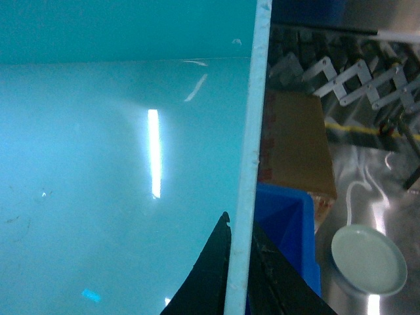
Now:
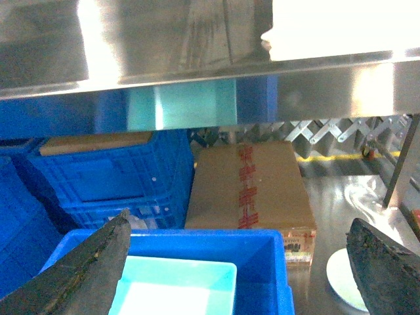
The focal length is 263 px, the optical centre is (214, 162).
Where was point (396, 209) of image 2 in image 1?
[416, 193]
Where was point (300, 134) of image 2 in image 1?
[332, 91]
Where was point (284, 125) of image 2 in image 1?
[317, 76]
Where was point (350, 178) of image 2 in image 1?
[370, 151]
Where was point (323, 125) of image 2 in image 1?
[362, 85]
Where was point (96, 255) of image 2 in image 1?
on the gripper
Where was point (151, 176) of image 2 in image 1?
hidden
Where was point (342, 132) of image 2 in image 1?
[380, 97]
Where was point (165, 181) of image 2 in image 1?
hidden
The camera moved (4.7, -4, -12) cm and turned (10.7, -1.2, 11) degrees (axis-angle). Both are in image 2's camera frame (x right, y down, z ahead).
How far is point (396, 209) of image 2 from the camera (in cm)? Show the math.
In image 1: (416, 193)
Lens distortion: small
With the camera's turn undone = (416, 193) rotated by (-10.7, 1.2, -11) degrees = (438, 203)
Parallax in x = 438 - 396 = 42 px
Pixels from centre = 438 - 214 = 224 px
Depth = (focal length · move right - pixels from centre · move ahead) / parallax = (263 · 4.7 - 224 · (-12)) / 42 = (1236.1 - (-2688)) / 42 = 3924.1 / 42 = 93.4 cm
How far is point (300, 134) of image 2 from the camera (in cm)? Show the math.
In image 1: (332, 91)
Lens distortion: small
With the camera's turn undone = (332, 91) rotated by (-10.7, 1.2, -11) degrees = (323, 120)
Parallax in x = 323 - 300 = 23 px
Pixels from centre = 323 - 214 = 109 px
Depth = (focal length · move right - pixels from centre · move ahead) / parallax = (263 · 4.7 - 109 · (-12)) / 23 = (1236.1 - (-1308)) / 23 = 2544.1 / 23 = 110.6 cm
